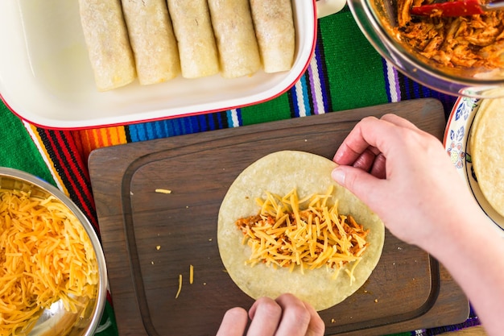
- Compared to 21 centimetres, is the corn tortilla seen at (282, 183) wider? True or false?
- False
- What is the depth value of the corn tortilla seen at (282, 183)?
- The corn tortilla seen at (282, 183) sits about 67.1 centimetres away.
